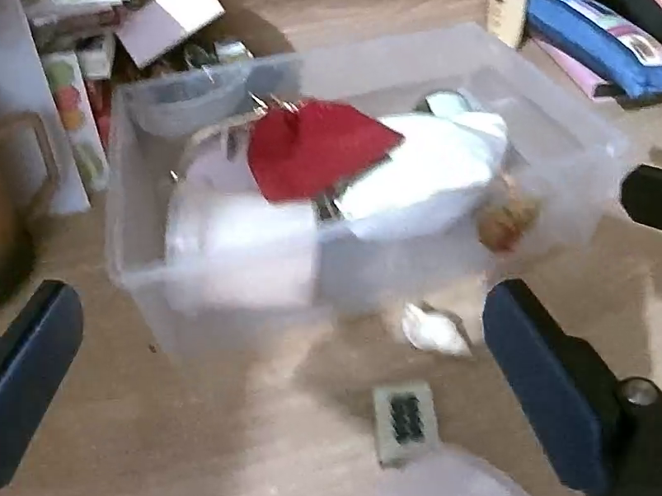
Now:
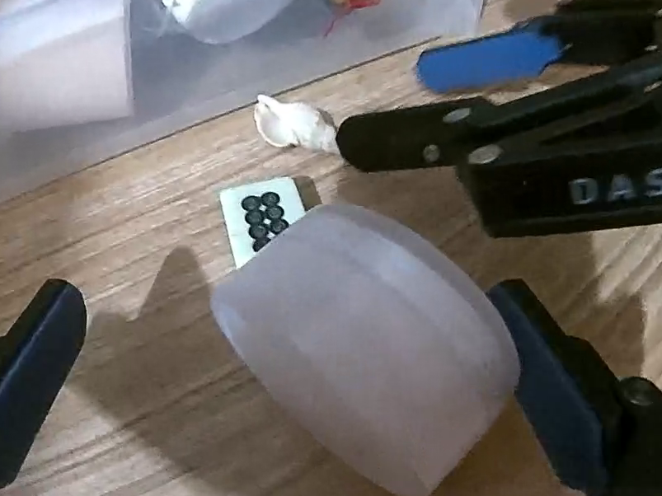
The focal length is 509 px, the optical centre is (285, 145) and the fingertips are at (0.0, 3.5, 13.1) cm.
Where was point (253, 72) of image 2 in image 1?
[404, 271]
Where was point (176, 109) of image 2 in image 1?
[337, 300]
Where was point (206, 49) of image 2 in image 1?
[369, 249]
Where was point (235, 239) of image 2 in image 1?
[383, 430]
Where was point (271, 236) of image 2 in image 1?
[409, 431]
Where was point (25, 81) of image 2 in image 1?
[228, 283]
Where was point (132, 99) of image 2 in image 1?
[310, 300]
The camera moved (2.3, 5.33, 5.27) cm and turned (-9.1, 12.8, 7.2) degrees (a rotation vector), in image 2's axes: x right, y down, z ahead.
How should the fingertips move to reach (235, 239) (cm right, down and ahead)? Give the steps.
Match in image 1: (383, 430)
Lens distortion: too large to triangulate
Depth ~ 14.8 cm
Right of the camera = (x - centre x) * depth / focal length = (235 - 285) * 14.8 / 509 = -1.5 cm
Down from the camera = (y - centre y) * depth / focal length = (239 - 145) * 14.8 / 509 = 2.7 cm
Offset = (right, down, depth) - fingertips = (-1.5, 2.7, 14.8) - (0.0, 3.5, 13.1) = (-1.5, -0.8, 1.7) cm
Would the fingertips close on that exact spot? no
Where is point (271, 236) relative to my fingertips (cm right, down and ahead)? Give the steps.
Match in image 1: (409, 431)
Lens distortion: too large to triangulate
Depth ~ 14.9 cm
Right of the camera = (x - centre x) * depth / focal length = (271 - 285) * 14.9 / 509 = -0.4 cm
Down from the camera = (y - centre y) * depth / focal length = (236 - 145) * 14.9 / 509 = 2.7 cm
Offset = (right, down, depth) - fingertips = (-0.4, 2.7, 14.9) - (0.0, 3.5, 13.1) = (-0.4, -0.8, 1.8) cm
Would the fingertips close on that exact spot? no
